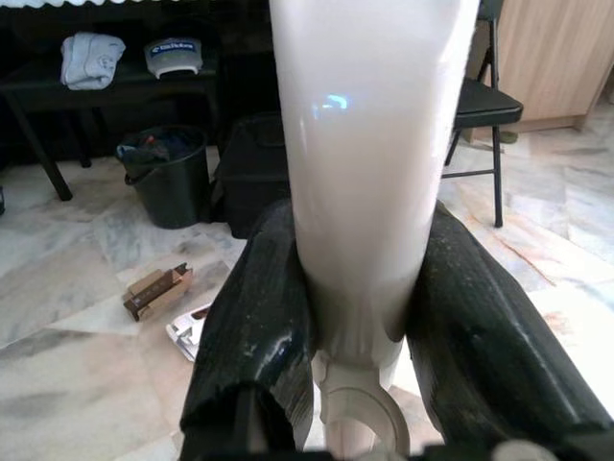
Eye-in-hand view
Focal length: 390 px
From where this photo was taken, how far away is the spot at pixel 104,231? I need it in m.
~1.322m

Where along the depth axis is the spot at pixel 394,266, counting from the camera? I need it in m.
~0.062m

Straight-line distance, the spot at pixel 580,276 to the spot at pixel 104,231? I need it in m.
~1.488m

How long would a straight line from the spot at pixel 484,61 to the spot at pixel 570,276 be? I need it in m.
~0.707m

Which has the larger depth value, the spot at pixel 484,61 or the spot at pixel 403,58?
The spot at pixel 484,61

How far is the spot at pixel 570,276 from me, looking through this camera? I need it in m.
~1.103m

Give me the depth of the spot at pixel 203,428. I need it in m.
~0.090m

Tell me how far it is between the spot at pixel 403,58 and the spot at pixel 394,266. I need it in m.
~0.041m

